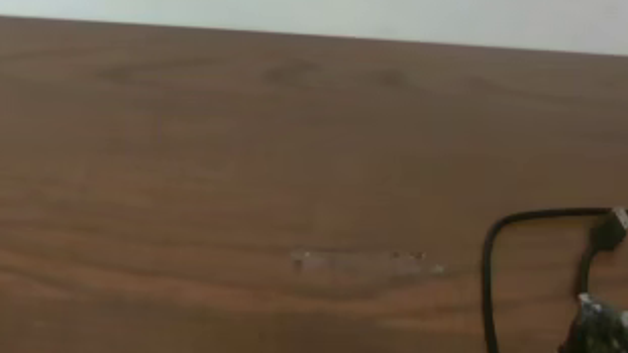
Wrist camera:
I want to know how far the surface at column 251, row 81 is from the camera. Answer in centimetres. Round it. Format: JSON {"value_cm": 53}
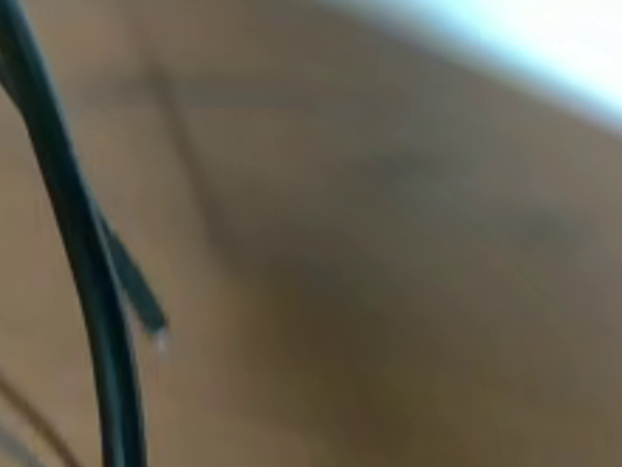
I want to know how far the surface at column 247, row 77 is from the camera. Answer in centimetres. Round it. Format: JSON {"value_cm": 44}
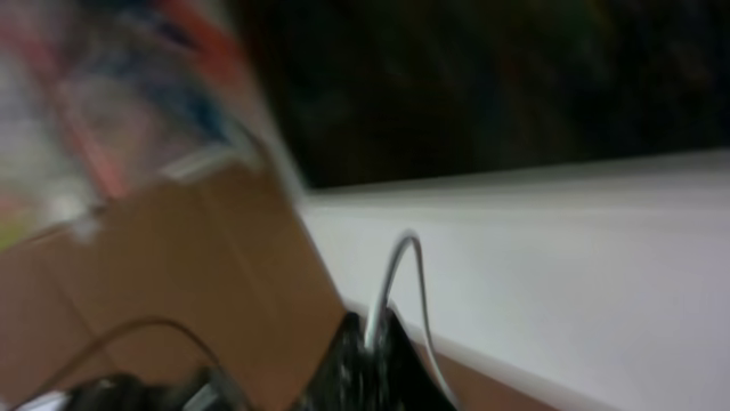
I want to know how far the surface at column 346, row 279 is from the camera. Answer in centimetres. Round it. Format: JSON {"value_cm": 113}
